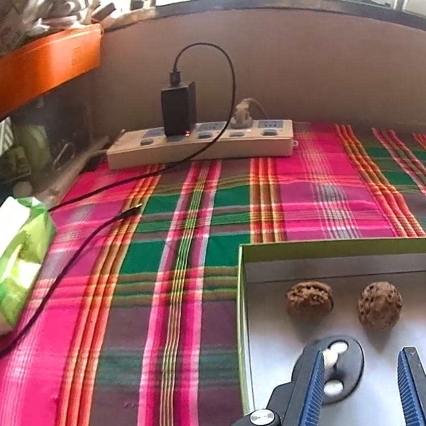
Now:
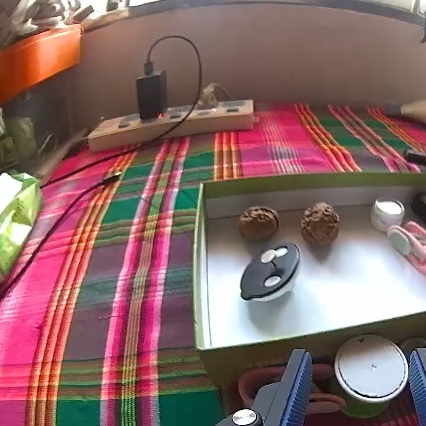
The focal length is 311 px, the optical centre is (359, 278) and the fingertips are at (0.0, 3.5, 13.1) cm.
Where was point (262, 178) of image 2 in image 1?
[313, 242]
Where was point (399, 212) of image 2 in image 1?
out of view
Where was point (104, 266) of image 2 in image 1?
[125, 334]
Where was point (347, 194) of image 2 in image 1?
[407, 261]
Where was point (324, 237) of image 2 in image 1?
[385, 326]
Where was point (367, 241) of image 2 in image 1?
out of view
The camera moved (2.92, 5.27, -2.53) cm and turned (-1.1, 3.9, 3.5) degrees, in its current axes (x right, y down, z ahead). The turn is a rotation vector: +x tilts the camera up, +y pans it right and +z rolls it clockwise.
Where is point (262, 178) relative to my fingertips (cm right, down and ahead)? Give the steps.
Match in image 1: (313, 242)
Lens distortion: too large to triangulate
Estimated depth ≈ 22.2 cm
Right of the camera ≈ -7.4 cm
Down from the camera ≈ -7.7 cm
From the fingertips = (right, down, depth) - fingertips = (-7.4, -7.7, 22.2) - (0.0, 3.5, 13.1) = (-7.4, -11.2, 9.1) cm
Between the fingers? no
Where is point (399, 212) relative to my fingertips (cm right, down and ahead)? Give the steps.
Match in image 1: out of view, so can't triangulate
Estimated depth ≈ 24.8 cm
Right of the camera = (x - centre x) * depth / focal length = (399 - 359) * 24.8 / 311 = 3.2 cm
Down from the camera = (y - centre y) * depth / focal length = (212 - 278) * 24.8 / 311 = -5.3 cm
From the fingertips = (right, down, depth) - fingertips = (3.2, -5.3, 24.8) - (0.0, 3.5, 13.1) = (3.2, -8.8, 11.7) cm
Between the fingers? no
